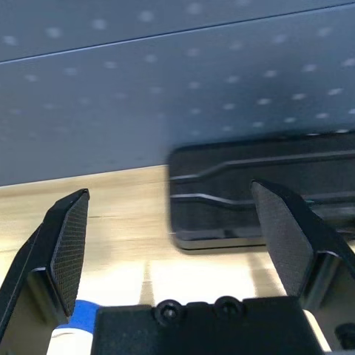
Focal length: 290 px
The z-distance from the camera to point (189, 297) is 23 centimeters.
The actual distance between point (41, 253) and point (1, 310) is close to 2 centimeters.
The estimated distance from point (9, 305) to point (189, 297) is 19 centimeters.
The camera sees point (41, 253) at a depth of 8 centimeters.
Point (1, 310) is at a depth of 6 centimeters.
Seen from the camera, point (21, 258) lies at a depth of 8 centimeters.
